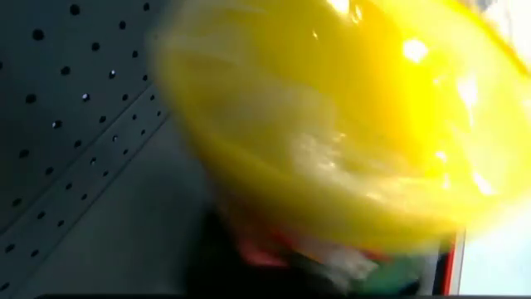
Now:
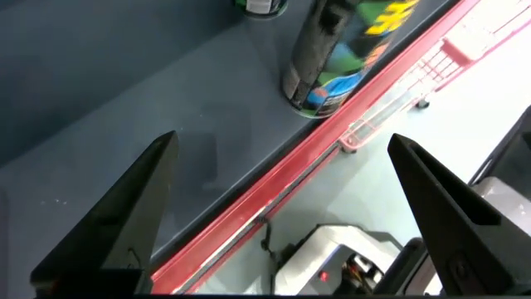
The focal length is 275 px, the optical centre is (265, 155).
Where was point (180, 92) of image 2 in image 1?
out of view
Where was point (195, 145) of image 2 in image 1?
out of view
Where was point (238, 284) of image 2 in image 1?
out of view
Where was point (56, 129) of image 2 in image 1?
out of view
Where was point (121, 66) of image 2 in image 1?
out of view
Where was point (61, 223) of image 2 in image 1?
out of view
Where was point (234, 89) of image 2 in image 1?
out of view
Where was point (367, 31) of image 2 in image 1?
out of view
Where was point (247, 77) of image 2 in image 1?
out of view
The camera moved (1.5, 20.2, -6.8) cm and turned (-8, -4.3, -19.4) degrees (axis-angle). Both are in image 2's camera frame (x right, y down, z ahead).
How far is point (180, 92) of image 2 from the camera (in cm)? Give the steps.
In image 1: out of view, so can't triangulate
Estimated depth ≈ 26.2 cm
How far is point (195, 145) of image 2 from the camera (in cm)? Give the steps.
In image 1: out of view, so can't triangulate
Estimated depth ≈ 24.5 cm
